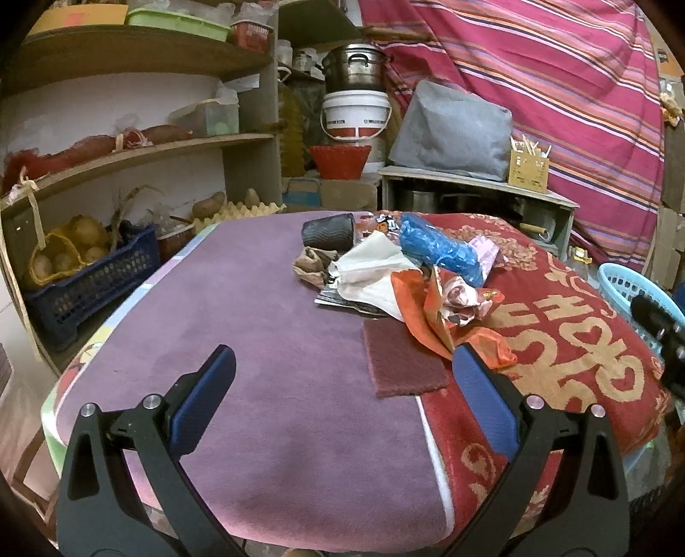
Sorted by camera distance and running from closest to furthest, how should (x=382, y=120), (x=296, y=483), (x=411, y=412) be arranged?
(x=296, y=483) → (x=411, y=412) → (x=382, y=120)

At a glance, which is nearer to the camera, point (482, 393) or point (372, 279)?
point (482, 393)

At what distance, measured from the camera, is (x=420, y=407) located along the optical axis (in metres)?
0.167

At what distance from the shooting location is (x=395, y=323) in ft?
0.752

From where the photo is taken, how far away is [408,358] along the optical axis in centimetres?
19.3

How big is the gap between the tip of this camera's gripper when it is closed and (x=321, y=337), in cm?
11.3

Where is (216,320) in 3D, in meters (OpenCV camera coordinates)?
(-0.136, 0.051, 0.260)

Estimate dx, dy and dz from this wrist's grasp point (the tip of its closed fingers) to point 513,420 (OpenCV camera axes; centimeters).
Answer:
(5.1, 1.0, -7.3)

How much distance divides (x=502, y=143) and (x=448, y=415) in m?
0.973

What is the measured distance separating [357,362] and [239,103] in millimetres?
980

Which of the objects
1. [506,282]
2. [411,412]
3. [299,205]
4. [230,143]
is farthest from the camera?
[299,205]

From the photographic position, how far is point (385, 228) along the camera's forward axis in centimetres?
35.0

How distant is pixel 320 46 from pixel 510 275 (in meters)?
1.429

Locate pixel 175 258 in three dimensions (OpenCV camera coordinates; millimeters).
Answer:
(-310, -27, 421)

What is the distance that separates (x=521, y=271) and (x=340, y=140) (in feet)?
3.039

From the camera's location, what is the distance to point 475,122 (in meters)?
0.765

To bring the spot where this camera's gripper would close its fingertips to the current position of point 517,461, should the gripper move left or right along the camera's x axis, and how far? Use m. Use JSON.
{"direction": "right", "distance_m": 0.043}

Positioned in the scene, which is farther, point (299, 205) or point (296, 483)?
point (299, 205)

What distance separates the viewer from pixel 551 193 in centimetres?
77.7

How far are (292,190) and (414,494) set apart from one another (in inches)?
36.92

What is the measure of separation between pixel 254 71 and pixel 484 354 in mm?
1037

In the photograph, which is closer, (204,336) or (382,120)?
(204,336)

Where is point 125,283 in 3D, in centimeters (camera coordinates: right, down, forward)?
(-45.7, 2.3, 41.6)

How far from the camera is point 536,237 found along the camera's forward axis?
82.1 cm

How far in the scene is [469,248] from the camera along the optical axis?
251mm

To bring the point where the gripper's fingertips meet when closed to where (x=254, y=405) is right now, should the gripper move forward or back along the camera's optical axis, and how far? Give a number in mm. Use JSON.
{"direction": "forward", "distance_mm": 39}

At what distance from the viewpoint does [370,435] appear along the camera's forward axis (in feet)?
0.493
